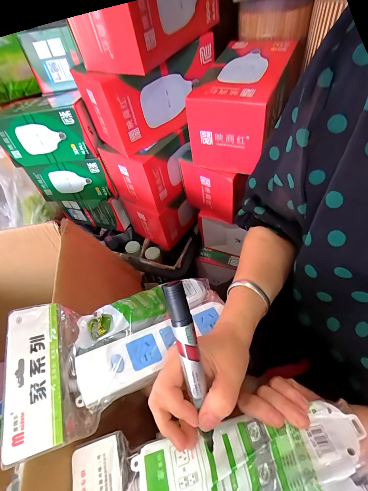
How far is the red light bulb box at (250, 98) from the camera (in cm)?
48.9
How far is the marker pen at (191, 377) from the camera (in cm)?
22.6
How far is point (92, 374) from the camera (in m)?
0.289
